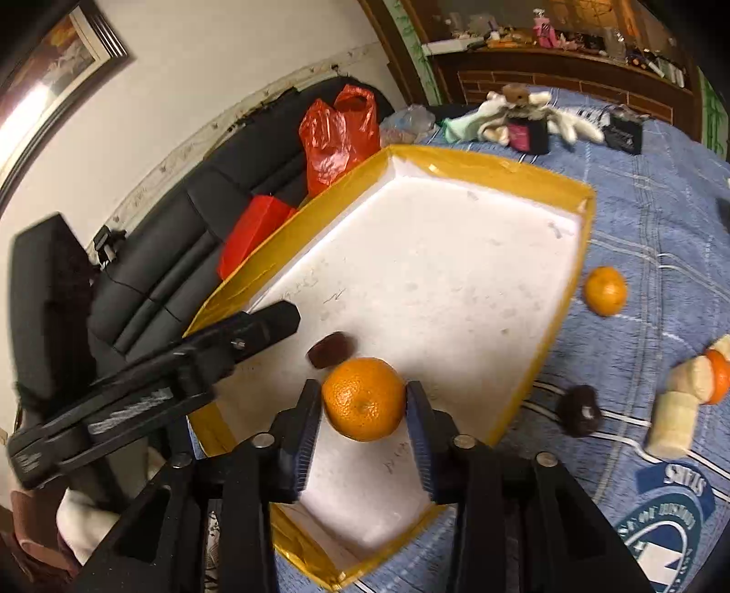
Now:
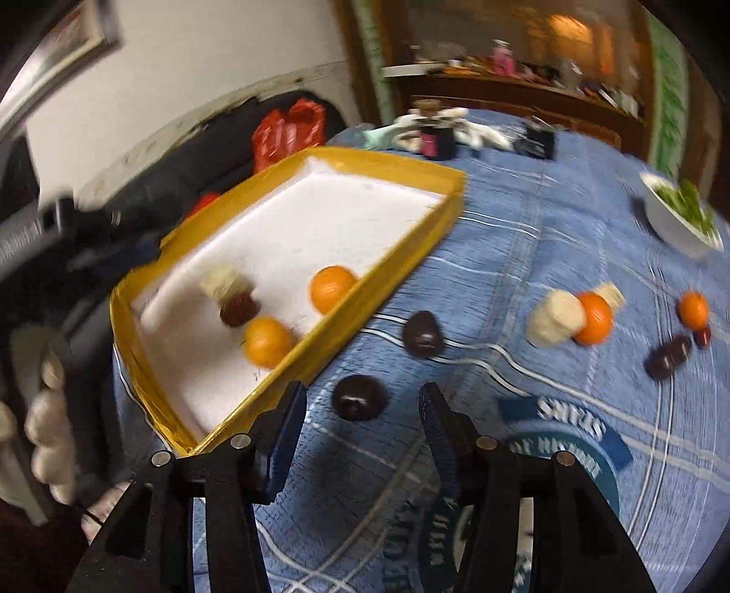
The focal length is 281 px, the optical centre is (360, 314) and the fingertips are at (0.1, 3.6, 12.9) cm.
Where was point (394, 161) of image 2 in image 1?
[503, 166]
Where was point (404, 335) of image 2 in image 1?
[561, 409]
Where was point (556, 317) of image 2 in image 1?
[697, 389]
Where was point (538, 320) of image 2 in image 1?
[681, 391]
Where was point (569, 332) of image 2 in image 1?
[702, 401]
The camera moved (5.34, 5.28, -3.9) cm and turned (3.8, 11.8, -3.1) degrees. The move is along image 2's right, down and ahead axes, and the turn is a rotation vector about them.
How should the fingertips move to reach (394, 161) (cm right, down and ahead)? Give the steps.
Same point in image 1: (503, 166)
Lens distortion: too large to triangulate
Depth: about 27.3 cm
Right of the camera: about 3.7 cm
Down from the camera: about -16.8 cm
Offset = (right, down, depth) - fingertips = (3.7, -16.8, 27.3) - (0.1, 3.6, 12.9) = (3.6, -20.4, 14.4) cm
Between the fingers? no
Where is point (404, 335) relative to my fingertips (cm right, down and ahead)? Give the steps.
Same point in image 1: (561, 409)
Lens distortion: too large to triangulate
Depth: about 16.0 cm
Right of the camera = (x - centre x) * depth / focal length = (404 - 360) * 16.0 / 281 = 2.5 cm
Down from the camera = (y - centre y) * depth / focal length = (335 - 314) * 16.0 / 281 = 1.2 cm
Offset = (right, down, depth) - fingertips = (2.5, 1.2, 16.0) - (0.1, 3.6, 12.9) = (2.4, -2.4, 3.1) cm
Between the fingers? no
